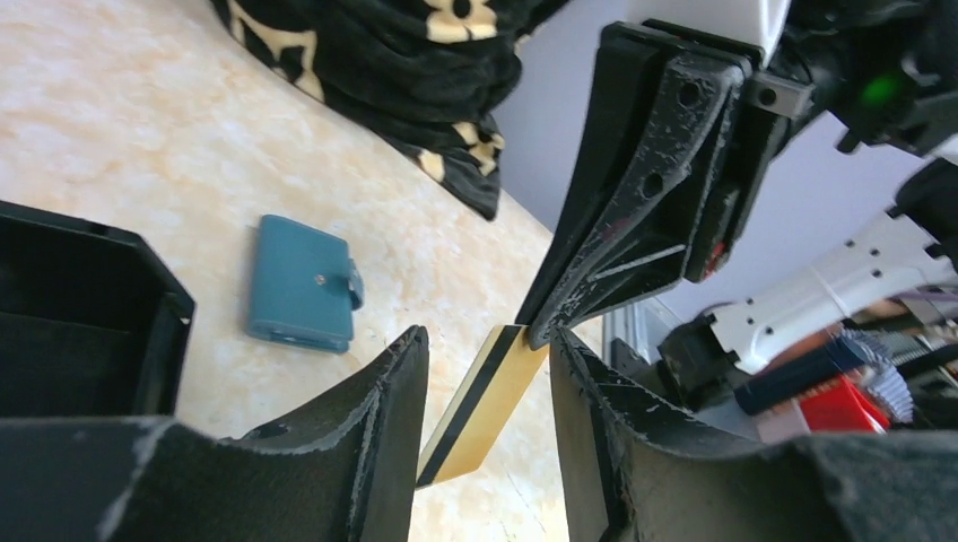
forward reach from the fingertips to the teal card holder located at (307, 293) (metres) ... 0.141
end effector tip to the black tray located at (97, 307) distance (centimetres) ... 24.4
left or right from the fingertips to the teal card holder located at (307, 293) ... left
